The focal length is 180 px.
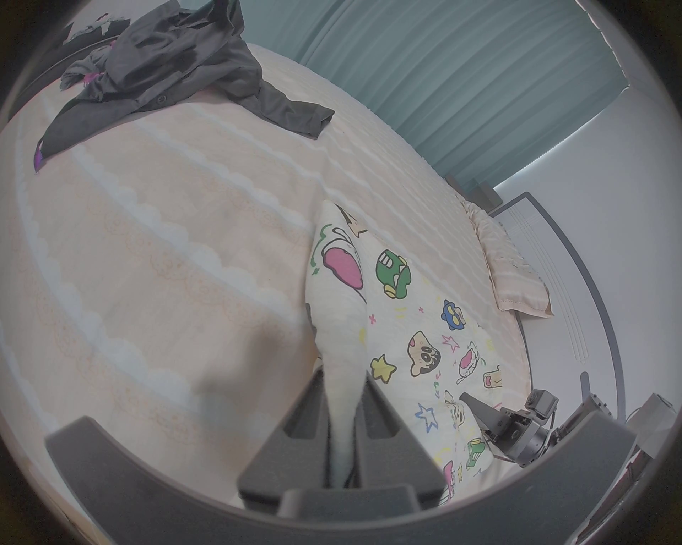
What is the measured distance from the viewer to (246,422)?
7.8cm

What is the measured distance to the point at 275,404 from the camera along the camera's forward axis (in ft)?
0.301

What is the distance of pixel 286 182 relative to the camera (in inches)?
7.03

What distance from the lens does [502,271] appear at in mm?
574

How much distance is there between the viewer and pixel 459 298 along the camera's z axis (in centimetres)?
31.1

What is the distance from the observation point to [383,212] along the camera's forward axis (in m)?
0.271

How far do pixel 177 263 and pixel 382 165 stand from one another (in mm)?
424

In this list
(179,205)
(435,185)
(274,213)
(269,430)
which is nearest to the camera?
(269,430)

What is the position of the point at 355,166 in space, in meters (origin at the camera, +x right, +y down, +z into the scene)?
(0.025, -0.182, 0.290)

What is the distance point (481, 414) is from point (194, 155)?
1.335 feet

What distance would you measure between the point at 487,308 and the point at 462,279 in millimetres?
158

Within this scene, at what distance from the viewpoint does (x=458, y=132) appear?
3.296 feet

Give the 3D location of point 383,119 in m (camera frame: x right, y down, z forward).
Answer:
(0.309, -1.110, 1.082)

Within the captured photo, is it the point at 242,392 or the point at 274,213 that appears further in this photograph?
the point at 274,213

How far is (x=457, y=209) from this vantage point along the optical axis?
0.755 metres

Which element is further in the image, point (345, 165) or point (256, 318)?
point (345, 165)

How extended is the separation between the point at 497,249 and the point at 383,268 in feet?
2.715

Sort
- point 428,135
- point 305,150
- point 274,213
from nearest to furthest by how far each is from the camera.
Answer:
point 274,213 → point 305,150 → point 428,135

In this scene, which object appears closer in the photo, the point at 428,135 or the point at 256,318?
the point at 256,318

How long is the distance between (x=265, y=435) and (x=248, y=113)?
362 millimetres

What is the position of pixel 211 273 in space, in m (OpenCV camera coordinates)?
(-0.084, 0.001, 0.105)

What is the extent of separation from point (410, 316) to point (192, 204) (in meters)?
0.196

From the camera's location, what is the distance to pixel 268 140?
197 mm
